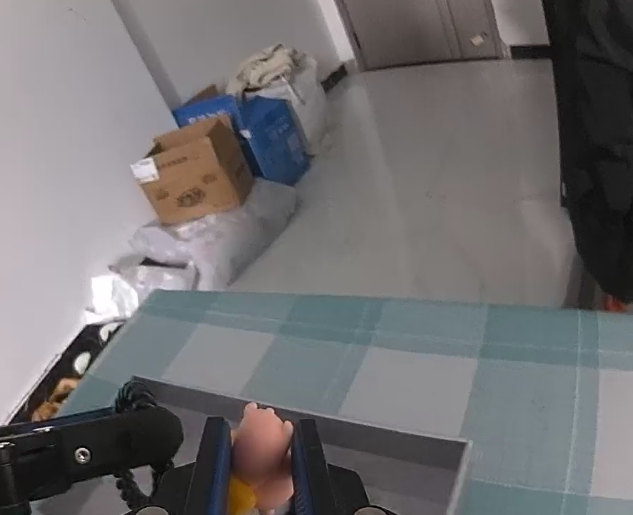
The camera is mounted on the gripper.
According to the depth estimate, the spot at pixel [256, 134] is 50.5 inches from the camera.
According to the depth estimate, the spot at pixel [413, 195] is 47.6 inches from the camera.
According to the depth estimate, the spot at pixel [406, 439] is 6.0 inches from the camera.
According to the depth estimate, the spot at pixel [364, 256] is 41.6 inches from the camera.
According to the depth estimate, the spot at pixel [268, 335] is 12.1 inches from the camera.
